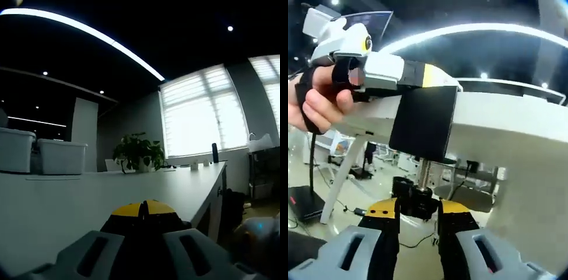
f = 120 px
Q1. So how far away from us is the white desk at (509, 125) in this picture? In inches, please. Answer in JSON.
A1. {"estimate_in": 2.3}

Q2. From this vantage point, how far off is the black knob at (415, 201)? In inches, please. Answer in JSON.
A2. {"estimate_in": 3.9}

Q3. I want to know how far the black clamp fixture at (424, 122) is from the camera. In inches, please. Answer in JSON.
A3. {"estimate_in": 3.3}

